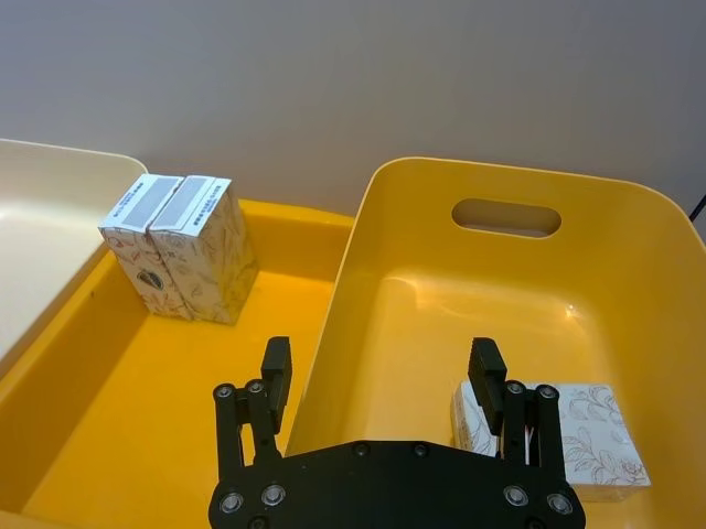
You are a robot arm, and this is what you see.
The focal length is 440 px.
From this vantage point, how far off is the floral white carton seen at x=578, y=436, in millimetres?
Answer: 255
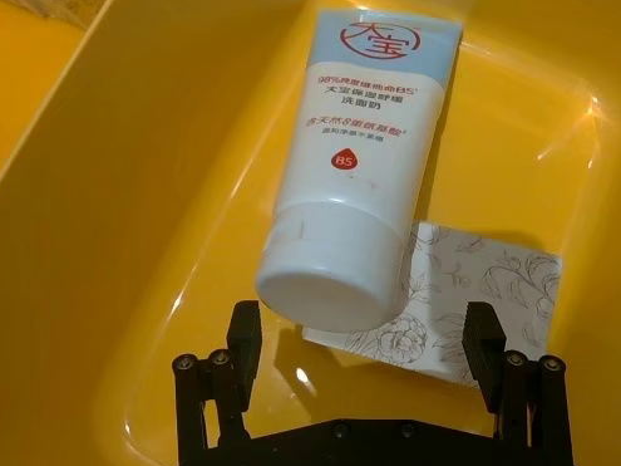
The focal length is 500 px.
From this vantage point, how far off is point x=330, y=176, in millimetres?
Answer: 169
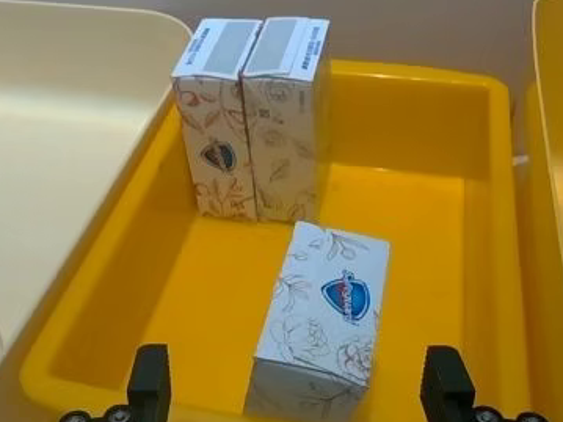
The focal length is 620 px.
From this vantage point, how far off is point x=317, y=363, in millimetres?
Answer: 182
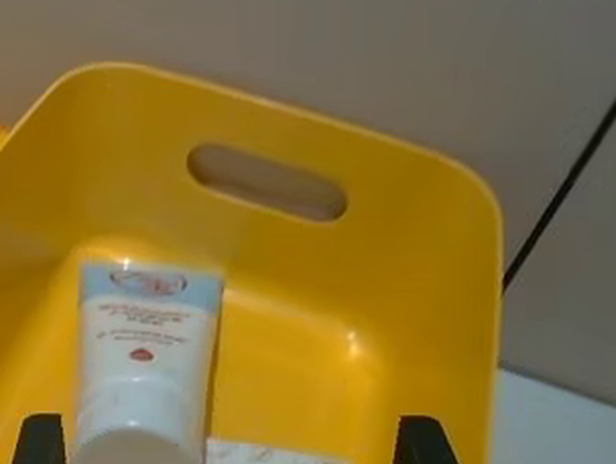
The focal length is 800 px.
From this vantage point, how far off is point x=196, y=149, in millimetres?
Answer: 392
